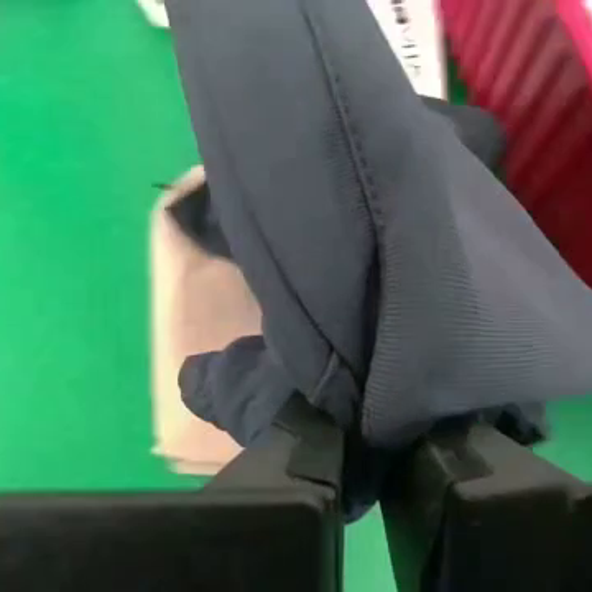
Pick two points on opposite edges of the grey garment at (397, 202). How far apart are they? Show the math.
Real size ≈ 6.1 cm
Endpoints: (393, 58), (405, 442)
Size in pixels = √((405 - 393)² + (442 - 58)²) = 384 px
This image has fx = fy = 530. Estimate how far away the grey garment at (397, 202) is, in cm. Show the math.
Depth = focal length · real size / size in pixels = 530 · 6.1 / 384 = 8.4 cm
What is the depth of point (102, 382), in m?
0.495
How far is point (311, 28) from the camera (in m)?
0.089
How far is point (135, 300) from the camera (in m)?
0.518
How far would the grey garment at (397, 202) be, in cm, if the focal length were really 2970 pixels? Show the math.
Depth = focal length · real size / size in pixels = 2970 · 6.1 / 384 = 47.2 cm
